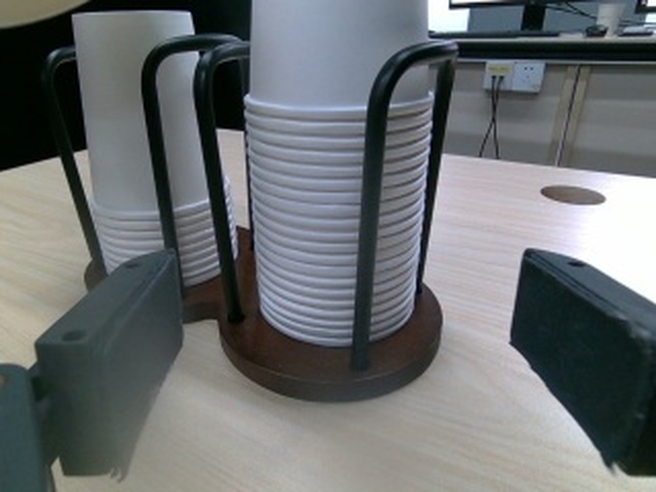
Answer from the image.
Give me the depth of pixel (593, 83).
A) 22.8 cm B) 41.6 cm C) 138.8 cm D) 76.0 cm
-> C
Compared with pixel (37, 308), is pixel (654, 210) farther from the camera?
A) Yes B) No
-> A
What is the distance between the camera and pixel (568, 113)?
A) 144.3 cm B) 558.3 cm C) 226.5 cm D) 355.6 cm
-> A
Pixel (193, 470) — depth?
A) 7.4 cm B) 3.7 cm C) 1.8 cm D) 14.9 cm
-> D
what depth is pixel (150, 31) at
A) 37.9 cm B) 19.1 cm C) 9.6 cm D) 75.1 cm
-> B
